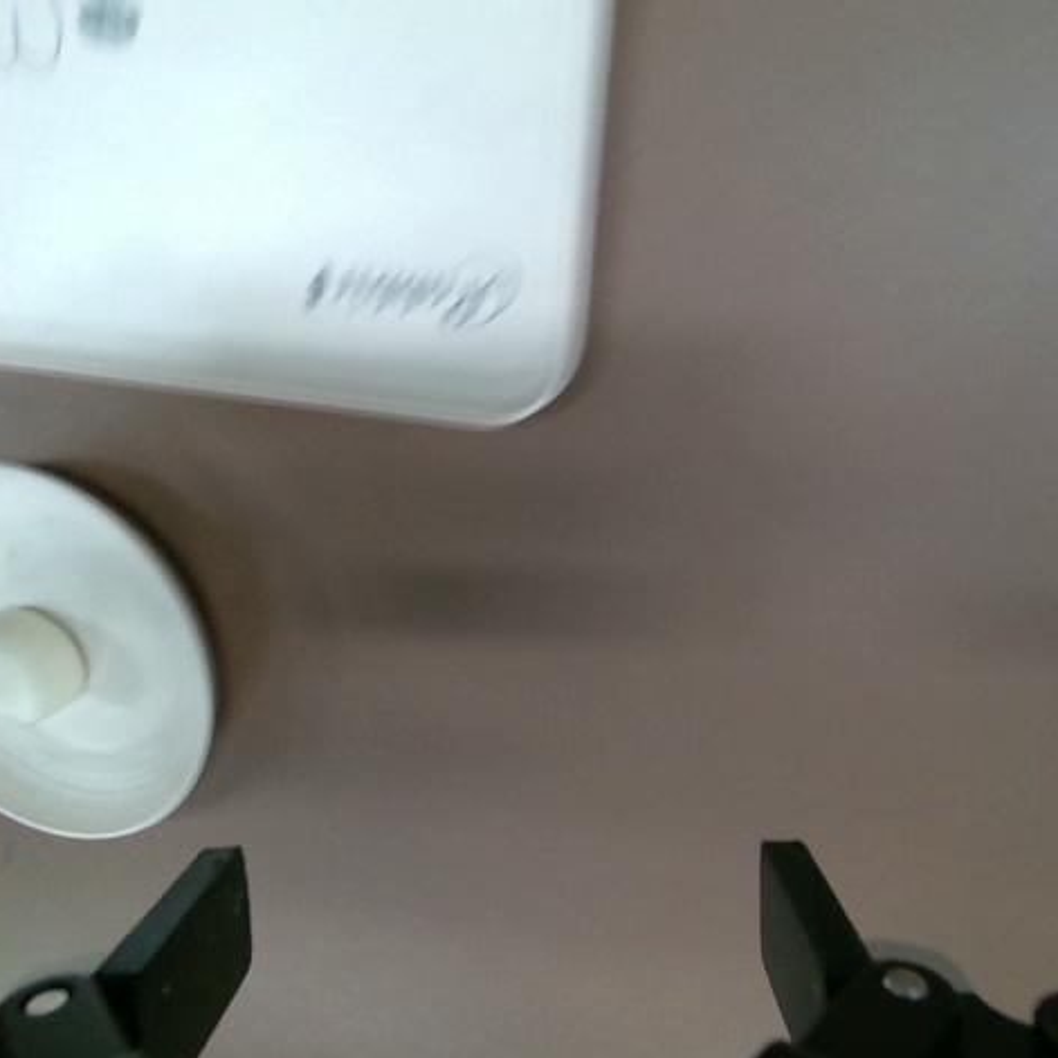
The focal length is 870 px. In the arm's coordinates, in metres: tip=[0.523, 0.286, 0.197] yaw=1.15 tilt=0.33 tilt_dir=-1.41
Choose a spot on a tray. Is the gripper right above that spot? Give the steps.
Tray: at (266, 180)
Going straight down, the gripper lands at: (668, 549)
Error right in the picture ≈ -0.159 m
Error up in the picture ≈ 0.143 m
Picture right, in the arm's axes = (cos(yaw), sin(yaw)) = (cos(1.15), sin(1.15)) = (0.408, 0.913)
Picture up, in the arm's axes = (-sin(yaw), cos(yaw)) = (-0.913, 0.408)
Move = error right · picture right + error up · picture up = -0.159 · (0.408, 0.913) + 0.143 · (-0.913, 0.408) = (-0.195, -0.087) m
Goal = tip + move = (0.523, 0.286) + (-0.195, -0.087) = (0.328, 0.199) m
Length of the move = √((-0.195)² + (-0.087)²) = 0.214 m
Lined up (within 0.02 m)? 0.214 ≥ 0.02, so no
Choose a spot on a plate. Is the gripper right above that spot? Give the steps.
Plate: at (120, 764)
Going straight down, the gripper lands at: (668, 549)
Error right in the picture ≈ -0.269 m
Error up in the picture ≈ -0.125 m
Picture right, in the arm's axes = (cos(yaw), sin(yaw)) = (cos(1.15), sin(1.15)) = (0.408, 0.913)
Picture up, in the arm's axes = (-sin(yaw), cos(yaw)) = (-0.913, 0.408)
Move = error right · picture right + error up · picture up = -0.269 · (0.408, 0.913) + (-0.125) · (-0.913, 0.408) = (0.004, -0.297) m
Goal = tip + move = (0.523, 0.286) + (0.004, -0.297) = (0.527, -0.011) m
Length of the move = √(0.004² + (-0.297)²) = 0.297 m
Lined up (within 0.02 m)? 0.297 ≥ 0.02, so no
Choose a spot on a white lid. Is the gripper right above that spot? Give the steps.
White lid: at (14, 659)
Going straight down, the gripper lands at: (668, 549)
Error right in the picture ≈ -0.293 m
Error up in the picture ≈ -0.059 m
Picture right, in the arm's axes = (cos(yaw), sin(yaw)) = (cos(1.15), sin(1.15)) = (0.408, 0.913)
Picture up, in the arm's axes = (-sin(yaw), cos(yaw)) = (-0.913, 0.408)
Move = error right · picture right + error up · picture up = -0.293 · (0.408, 0.913) + (-0.059) · (-0.913, 0.408) = (-0.066, -0.292) m
Goal = tip + move = (0.523, 0.286) + (-0.066, -0.292) = (0.457, -0.006) m
Length of the move = √((-0.066)² + (-0.292)²) = 0.299 m
Lined up (within 0.02 m)? 0.299 ≥ 0.02, so no
